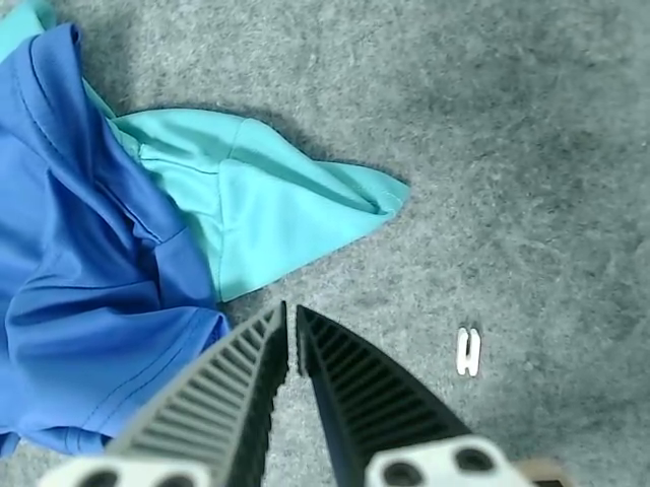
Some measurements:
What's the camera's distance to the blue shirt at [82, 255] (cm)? Around 19.3 cm.
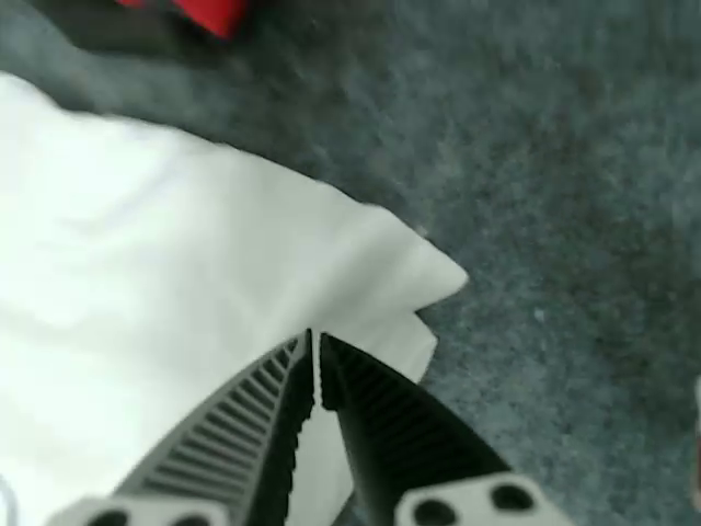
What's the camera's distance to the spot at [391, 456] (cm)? Around 8.9 cm.
